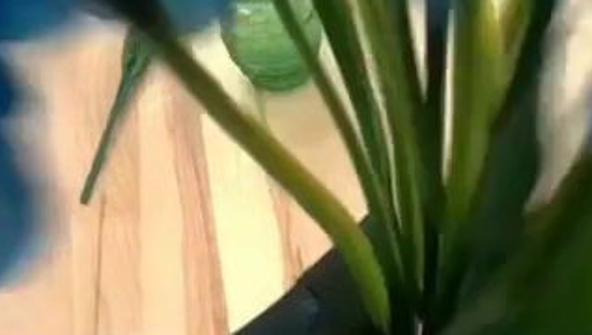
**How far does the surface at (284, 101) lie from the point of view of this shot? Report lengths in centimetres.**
45.7 cm

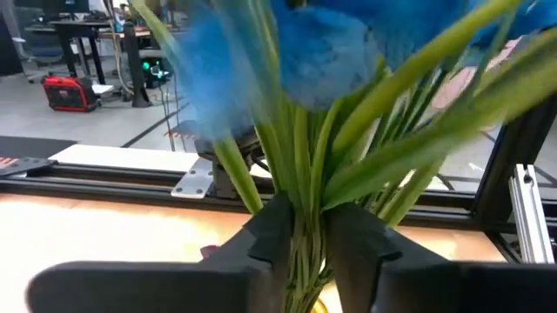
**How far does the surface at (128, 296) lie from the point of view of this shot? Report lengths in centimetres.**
3.6 cm

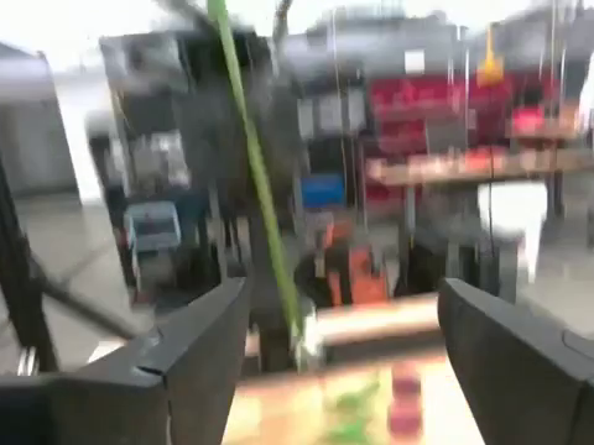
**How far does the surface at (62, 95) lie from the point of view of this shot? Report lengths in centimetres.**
475.3 cm

